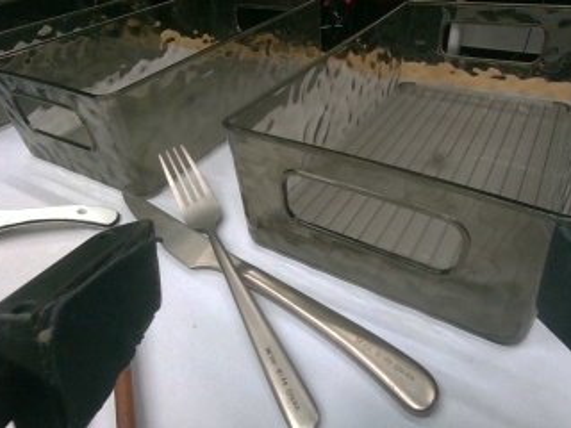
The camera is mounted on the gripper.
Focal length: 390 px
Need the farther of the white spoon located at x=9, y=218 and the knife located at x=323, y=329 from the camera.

The white spoon, by depth.

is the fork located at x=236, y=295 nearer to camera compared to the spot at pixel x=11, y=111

yes

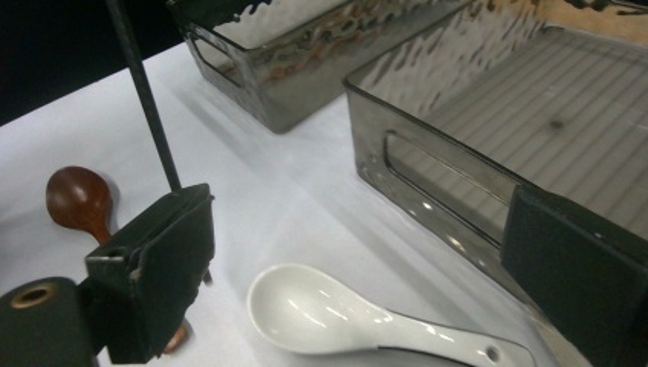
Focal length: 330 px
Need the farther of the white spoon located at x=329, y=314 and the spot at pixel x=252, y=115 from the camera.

The spot at pixel x=252, y=115, by depth.

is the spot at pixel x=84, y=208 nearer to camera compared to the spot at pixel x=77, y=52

yes

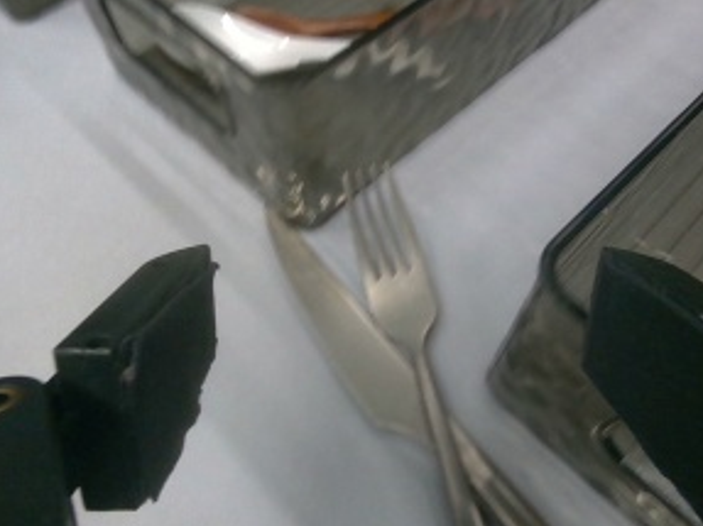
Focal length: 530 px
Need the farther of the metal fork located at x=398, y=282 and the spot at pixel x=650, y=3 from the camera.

The spot at pixel x=650, y=3, by depth.

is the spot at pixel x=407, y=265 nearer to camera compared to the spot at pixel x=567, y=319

no

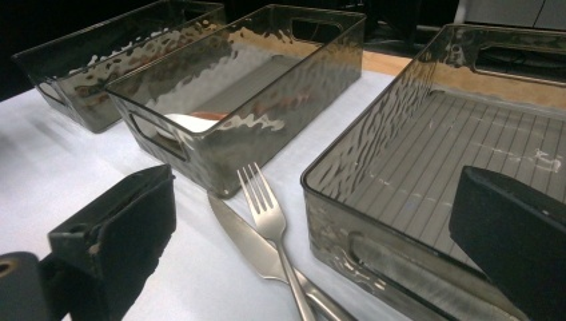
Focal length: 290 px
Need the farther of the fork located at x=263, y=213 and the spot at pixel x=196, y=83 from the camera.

The spot at pixel x=196, y=83, by depth.

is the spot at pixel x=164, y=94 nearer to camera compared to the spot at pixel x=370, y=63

yes

